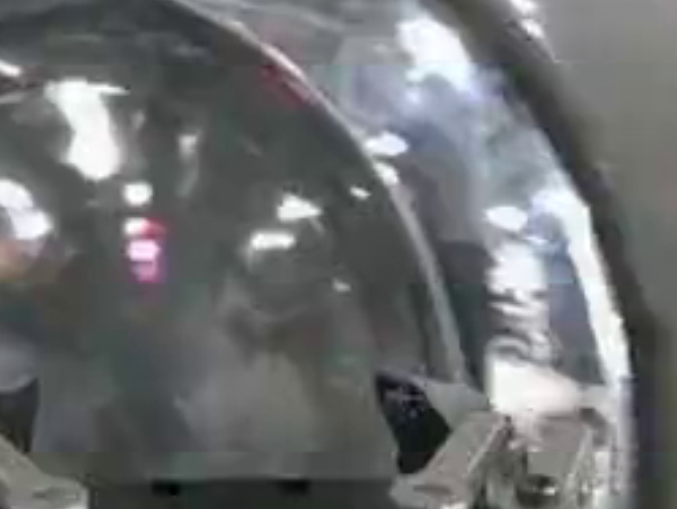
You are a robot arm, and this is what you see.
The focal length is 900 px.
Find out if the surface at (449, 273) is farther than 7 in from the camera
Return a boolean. True
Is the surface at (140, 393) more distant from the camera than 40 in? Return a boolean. False
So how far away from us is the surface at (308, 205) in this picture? 18.1 in.
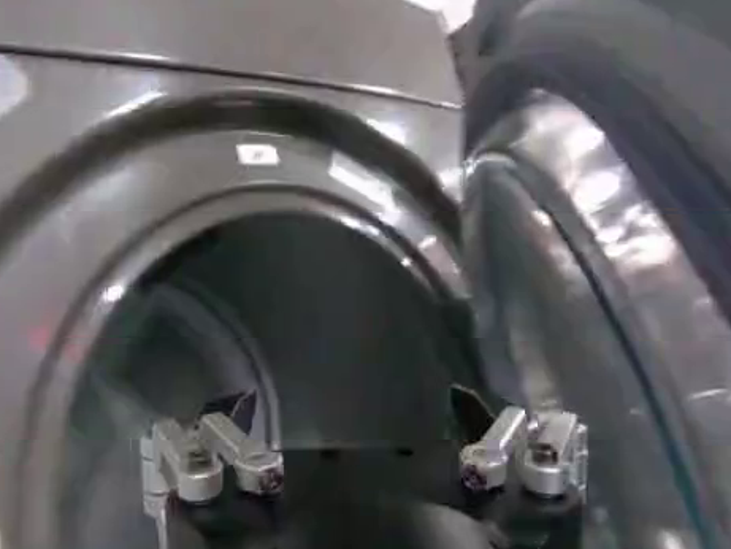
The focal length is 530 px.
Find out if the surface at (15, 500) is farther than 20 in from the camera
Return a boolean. False
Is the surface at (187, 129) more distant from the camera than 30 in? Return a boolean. False
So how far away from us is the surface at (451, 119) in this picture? 24.7 in.
